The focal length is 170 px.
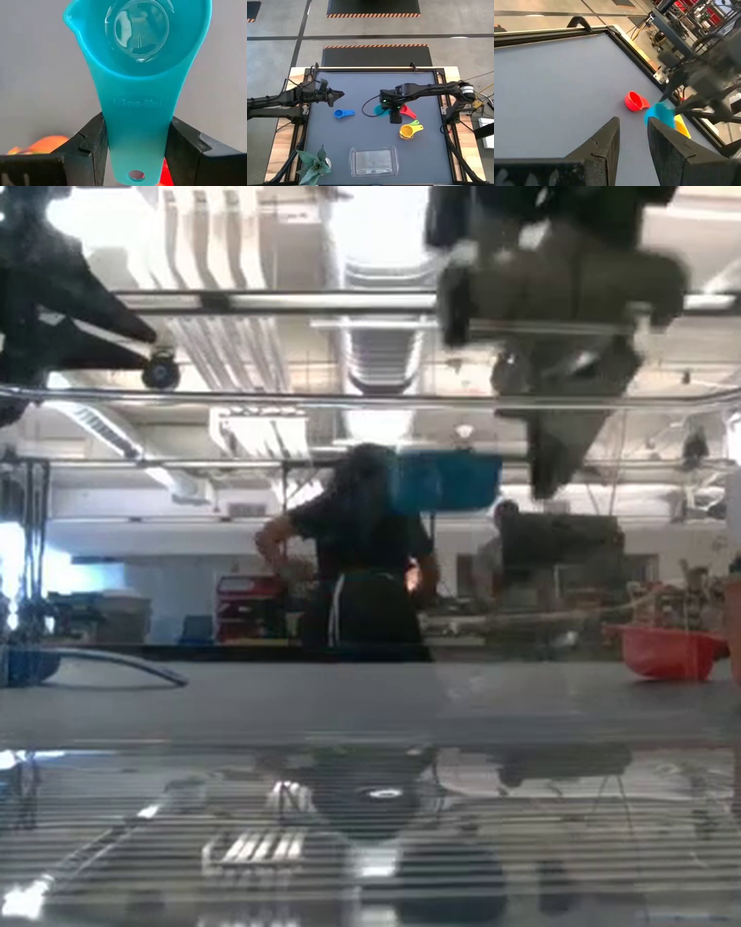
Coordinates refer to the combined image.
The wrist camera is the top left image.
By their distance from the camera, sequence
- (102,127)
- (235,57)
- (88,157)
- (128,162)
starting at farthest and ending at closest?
(235,57), (128,162), (102,127), (88,157)

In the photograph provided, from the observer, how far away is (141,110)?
8.7cm

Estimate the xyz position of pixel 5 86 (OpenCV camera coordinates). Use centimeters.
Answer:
(-15.8, -0.9, 22.2)

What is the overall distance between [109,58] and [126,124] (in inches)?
1.48

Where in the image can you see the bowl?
[139, 25]

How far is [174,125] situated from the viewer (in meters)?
0.083

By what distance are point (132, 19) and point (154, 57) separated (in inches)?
0.93

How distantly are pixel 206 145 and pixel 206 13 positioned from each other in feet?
0.174

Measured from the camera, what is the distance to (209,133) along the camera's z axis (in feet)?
0.746

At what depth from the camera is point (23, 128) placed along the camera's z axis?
0.230 metres

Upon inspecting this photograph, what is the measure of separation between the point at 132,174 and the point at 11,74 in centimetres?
20.3

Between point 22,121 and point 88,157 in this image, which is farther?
point 22,121

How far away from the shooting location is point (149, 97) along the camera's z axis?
0.275 feet

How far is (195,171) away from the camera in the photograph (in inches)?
2.54

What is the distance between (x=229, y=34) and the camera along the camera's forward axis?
20.9 centimetres

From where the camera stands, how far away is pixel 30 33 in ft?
0.697

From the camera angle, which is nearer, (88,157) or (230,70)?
(88,157)

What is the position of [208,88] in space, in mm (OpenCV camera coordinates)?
(111, -6, 219)
